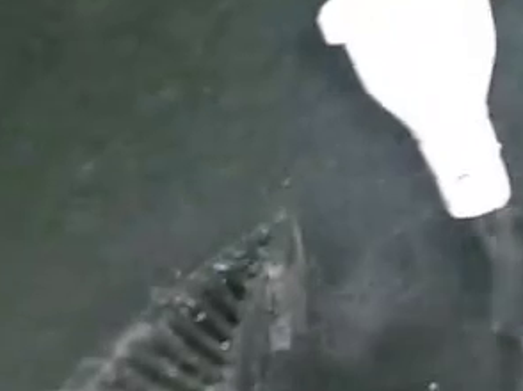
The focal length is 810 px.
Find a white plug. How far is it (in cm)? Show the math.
Location: (417, 43)
Edge pixels: (340, 46), (496, 36)
Size in the image = √((496 − 340)² + (46 − 36)²) = 156 px
Physical size ≈ 2.2 cm
Depth = focal length × physical size ÷ size in the image = 810 × 2.2 ÷ 156 = 11.4 cm
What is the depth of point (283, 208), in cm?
12.9
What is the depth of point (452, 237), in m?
0.13
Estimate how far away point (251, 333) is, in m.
0.11
